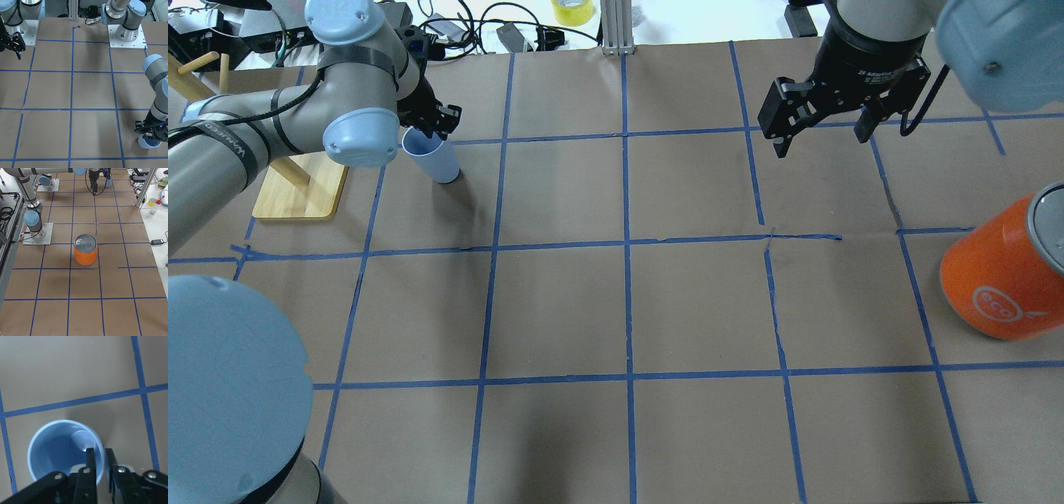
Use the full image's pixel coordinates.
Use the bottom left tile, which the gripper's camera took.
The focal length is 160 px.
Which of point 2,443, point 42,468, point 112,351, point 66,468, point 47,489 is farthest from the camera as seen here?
point 2,443

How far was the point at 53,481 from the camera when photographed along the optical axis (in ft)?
0.341

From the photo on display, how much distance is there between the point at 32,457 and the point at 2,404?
0.497 feet

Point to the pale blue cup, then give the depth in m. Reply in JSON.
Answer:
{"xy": [61, 449], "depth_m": 0.242}

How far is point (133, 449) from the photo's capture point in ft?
0.855

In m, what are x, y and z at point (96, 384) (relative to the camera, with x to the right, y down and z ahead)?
(0.020, -0.057, 0.264)

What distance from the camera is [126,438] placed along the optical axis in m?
0.261

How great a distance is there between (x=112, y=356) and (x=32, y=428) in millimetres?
177

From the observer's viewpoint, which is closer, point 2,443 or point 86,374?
point 86,374

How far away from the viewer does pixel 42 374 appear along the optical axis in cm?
27.4

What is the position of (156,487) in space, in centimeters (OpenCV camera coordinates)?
(4.4, 4.1, 9.8)

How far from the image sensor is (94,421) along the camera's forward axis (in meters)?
0.267

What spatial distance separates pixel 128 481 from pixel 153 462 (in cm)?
18.1

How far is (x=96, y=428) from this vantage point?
267 mm

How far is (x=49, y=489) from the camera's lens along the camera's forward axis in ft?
0.326

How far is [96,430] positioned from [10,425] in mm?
148

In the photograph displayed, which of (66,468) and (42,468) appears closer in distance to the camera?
(42,468)

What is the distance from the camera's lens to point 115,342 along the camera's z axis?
25.9 centimetres
